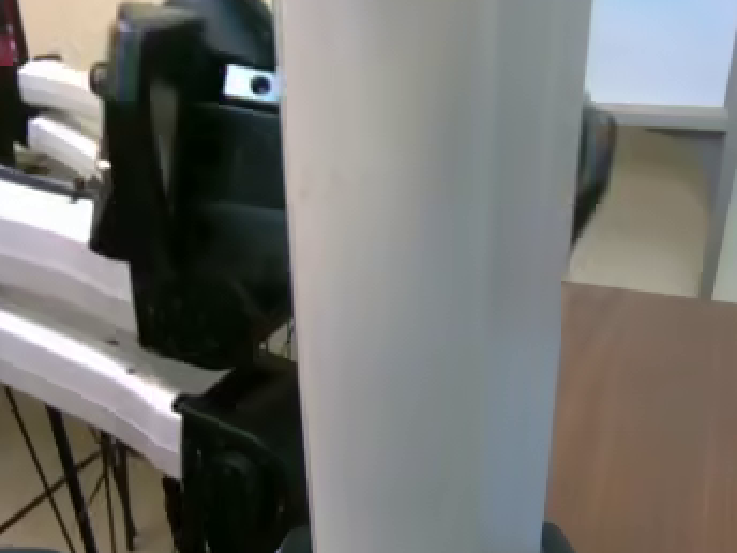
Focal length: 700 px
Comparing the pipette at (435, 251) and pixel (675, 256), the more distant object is pixel (675, 256).
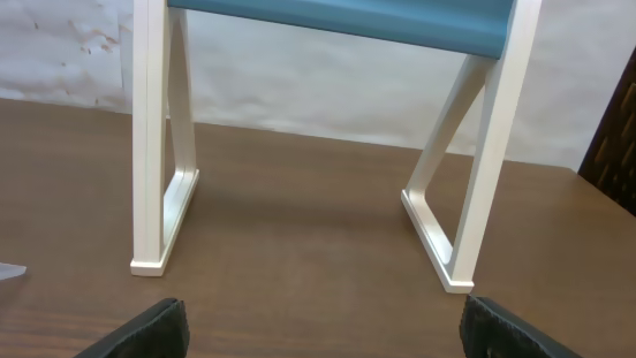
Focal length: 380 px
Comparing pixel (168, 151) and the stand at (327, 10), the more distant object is pixel (168, 151).
